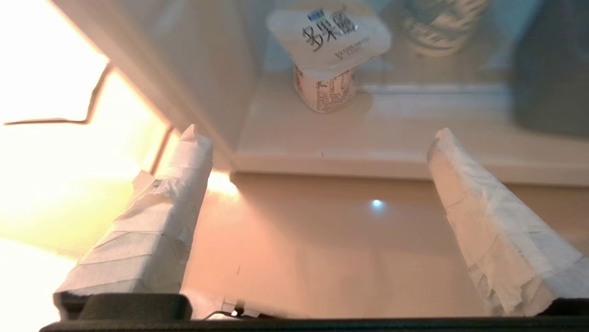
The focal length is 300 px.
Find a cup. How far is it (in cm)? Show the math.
Location: (326, 90)
Endpoints: (295, 89), (355, 92)
Span in pixels = √((355 - 295)² + (92 - 89)²) = 60 px
Actual span ≈ 4.8 cm
Distance from the camera = focal length × actual span / span in pixels = 300 × 4.8 / 60 = 24.0 cm
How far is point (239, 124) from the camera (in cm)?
24.5
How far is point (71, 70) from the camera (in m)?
0.395
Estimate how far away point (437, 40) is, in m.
0.233
